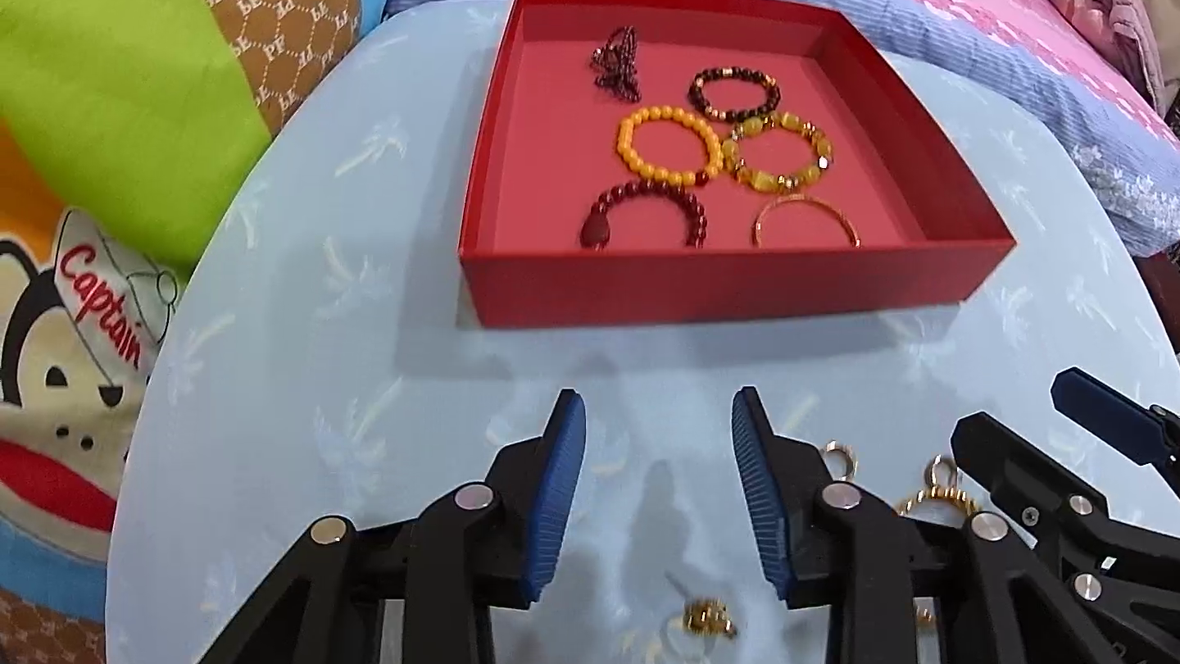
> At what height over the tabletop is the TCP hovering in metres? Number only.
0.053
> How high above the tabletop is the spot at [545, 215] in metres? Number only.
0.000
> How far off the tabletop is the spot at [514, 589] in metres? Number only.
0.095
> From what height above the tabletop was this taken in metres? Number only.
0.178
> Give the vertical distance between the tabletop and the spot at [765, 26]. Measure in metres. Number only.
0.023
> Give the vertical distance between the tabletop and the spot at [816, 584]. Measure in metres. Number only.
0.101
